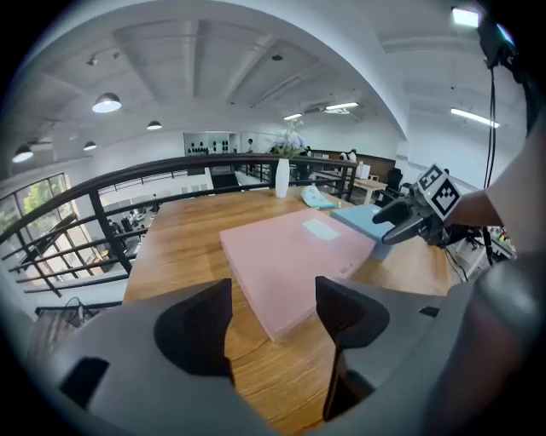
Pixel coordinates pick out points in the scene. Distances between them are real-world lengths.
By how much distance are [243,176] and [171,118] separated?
419.2 centimetres

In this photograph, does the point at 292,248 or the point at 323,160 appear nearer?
the point at 292,248

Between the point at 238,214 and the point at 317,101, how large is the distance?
5.92 meters

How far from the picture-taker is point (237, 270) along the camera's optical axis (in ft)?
0.65

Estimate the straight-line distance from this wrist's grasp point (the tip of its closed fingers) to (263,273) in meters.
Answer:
0.10

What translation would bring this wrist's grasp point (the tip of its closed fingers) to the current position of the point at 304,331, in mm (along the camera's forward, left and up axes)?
(50, -39, -128)

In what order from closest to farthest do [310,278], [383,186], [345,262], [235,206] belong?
1. [310,278]
2. [345,262]
3. [235,206]
4. [383,186]

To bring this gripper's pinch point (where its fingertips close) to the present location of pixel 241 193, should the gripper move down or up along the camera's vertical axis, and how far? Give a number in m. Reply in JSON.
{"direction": "up", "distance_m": 0.192}

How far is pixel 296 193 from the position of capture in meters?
0.81

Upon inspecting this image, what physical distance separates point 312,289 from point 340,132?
6.49m

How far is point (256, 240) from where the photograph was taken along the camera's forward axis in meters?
0.27

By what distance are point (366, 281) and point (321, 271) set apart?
151 mm

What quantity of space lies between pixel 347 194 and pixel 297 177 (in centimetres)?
141.4

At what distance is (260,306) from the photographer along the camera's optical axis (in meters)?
0.15

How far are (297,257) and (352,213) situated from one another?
33.8 centimetres

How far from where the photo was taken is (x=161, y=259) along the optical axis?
0.26m

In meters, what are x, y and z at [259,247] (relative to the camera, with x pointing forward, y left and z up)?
(0.251, 0.028, -0.060)

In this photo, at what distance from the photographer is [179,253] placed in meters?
0.29

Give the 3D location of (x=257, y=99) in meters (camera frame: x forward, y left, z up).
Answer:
(4.279, 0.711, 4.980)

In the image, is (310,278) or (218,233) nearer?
(310,278)

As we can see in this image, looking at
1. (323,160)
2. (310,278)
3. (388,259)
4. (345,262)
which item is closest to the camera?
(310,278)

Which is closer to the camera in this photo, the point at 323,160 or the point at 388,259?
the point at 388,259

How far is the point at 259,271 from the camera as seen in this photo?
0.653 ft

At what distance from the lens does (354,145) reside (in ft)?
14.34

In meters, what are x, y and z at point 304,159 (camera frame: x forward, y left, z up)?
(1.041, -0.265, 0.496)

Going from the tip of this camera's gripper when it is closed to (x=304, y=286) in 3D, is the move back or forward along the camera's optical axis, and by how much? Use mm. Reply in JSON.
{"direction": "forward", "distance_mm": 66}

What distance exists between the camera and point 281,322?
129 mm
